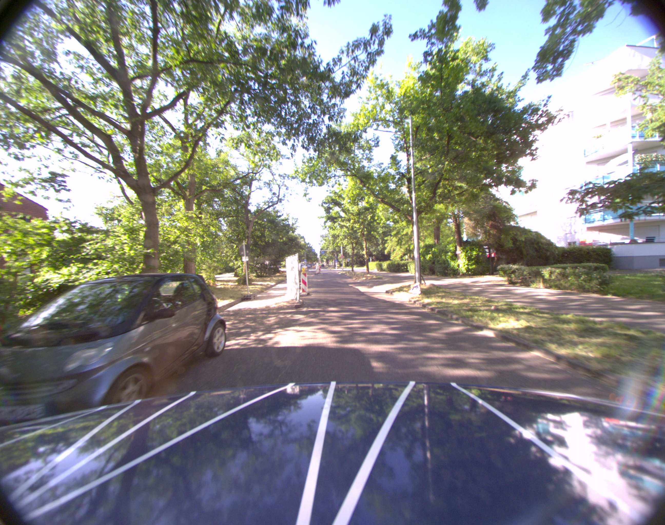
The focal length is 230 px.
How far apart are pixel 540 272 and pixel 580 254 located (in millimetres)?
10072

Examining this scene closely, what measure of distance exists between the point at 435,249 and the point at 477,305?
13.8 meters

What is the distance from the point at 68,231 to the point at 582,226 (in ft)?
103

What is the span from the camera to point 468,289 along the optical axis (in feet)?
40.9

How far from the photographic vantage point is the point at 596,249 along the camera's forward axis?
1677 cm

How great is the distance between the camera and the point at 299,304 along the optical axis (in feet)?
32.4

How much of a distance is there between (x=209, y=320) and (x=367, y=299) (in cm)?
804

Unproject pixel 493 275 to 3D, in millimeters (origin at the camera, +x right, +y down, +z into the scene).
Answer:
(12995, 812, 18991)

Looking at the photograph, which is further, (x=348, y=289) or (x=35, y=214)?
(x=35, y=214)

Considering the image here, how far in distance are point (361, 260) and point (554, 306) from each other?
2755 inches

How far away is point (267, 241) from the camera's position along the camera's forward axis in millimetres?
27651

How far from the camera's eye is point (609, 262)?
16.8 meters

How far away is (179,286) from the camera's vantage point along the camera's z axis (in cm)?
361

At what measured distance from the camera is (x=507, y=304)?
7.96 metres

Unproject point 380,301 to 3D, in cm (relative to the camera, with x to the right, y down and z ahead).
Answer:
(207, 163, 1036)

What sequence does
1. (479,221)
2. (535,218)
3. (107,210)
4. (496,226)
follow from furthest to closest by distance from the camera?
(535,218)
(107,210)
(479,221)
(496,226)

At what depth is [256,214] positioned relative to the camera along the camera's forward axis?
23248 mm

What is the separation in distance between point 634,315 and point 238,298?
13.7 metres

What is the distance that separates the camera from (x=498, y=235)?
16.4m

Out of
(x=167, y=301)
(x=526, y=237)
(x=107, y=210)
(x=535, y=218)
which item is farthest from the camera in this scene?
(x=535, y=218)

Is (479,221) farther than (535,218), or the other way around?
(535,218)

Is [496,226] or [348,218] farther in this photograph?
[348,218]

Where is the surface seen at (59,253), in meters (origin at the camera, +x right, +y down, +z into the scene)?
(-6.57, -0.28, 5.59)
